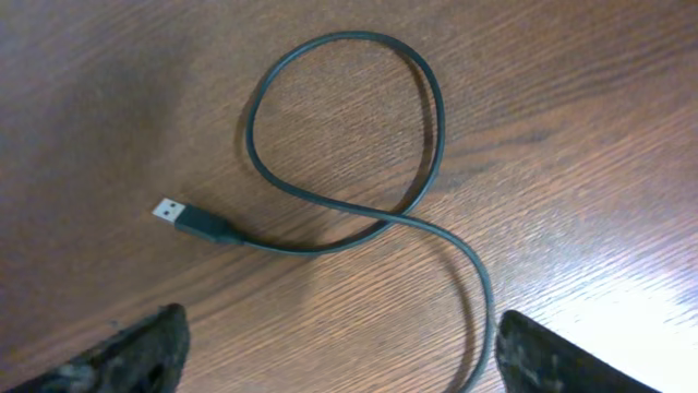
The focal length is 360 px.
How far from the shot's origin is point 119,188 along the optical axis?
0.210 metres

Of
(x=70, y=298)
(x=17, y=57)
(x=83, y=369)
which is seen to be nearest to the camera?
(x=83, y=369)

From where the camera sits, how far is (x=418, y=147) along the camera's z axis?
0.639 ft

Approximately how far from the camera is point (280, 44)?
0.693 feet

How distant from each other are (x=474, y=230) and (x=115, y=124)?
22.1 cm

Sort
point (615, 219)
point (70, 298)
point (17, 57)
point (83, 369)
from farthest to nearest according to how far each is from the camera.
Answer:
point (17, 57) → point (70, 298) → point (615, 219) → point (83, 369)

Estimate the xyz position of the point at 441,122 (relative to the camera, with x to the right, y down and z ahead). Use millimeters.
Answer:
(52, -39, 193)

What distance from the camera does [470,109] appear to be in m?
0.194

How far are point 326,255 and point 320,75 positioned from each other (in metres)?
0.103

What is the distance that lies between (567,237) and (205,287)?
0.641 ft

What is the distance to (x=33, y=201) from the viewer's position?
215mm

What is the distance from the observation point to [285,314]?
19.1cm

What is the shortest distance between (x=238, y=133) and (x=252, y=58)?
47mm

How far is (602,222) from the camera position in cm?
18.0

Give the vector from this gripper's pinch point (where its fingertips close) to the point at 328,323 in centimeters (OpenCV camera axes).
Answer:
(-0.9, 3.3, 9.3)

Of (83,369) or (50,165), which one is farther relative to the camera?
(50,165)

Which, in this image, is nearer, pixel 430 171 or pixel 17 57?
pixel 430 171

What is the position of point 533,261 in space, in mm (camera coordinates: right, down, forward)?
(97, 34, 181)

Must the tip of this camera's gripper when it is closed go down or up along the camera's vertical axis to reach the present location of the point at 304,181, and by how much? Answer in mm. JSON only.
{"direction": "up", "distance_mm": 42}

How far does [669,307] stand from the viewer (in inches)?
6.79

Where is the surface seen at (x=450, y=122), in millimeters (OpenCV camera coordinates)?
(58, -40, 195)

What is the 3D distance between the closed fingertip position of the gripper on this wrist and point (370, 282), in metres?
0.095

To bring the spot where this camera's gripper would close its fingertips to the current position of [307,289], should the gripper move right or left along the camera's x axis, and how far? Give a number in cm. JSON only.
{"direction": "left", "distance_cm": 2.1}

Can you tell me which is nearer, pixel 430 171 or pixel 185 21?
pixel 430 171

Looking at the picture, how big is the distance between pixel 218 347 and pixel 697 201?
260 mm

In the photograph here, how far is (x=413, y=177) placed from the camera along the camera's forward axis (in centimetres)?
19.3
